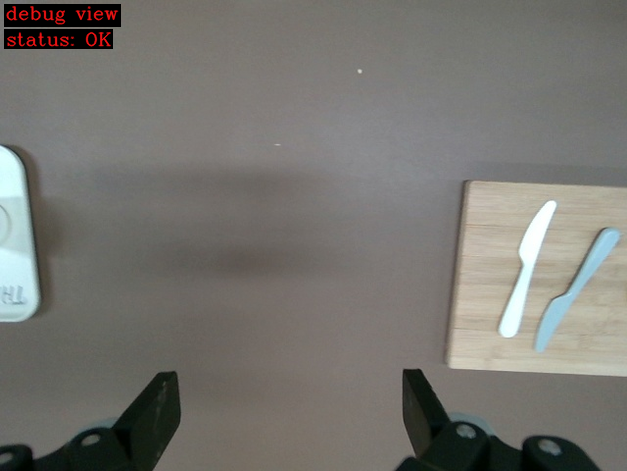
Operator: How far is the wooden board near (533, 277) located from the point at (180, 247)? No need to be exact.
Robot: 44 cm
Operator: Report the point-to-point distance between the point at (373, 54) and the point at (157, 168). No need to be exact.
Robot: 29 cm
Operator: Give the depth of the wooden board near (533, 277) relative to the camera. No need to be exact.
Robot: 46 cm
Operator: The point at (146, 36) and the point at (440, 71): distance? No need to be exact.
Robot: 34 cm
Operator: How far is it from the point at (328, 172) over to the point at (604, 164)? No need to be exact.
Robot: 33 cm
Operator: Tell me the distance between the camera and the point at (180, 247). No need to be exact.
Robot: 47 cm
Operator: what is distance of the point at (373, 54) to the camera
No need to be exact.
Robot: 43 cm
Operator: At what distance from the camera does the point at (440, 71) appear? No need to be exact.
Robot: 43 cm
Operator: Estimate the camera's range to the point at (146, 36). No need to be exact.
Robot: 43 cm
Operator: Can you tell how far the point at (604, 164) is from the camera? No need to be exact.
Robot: 45 cm
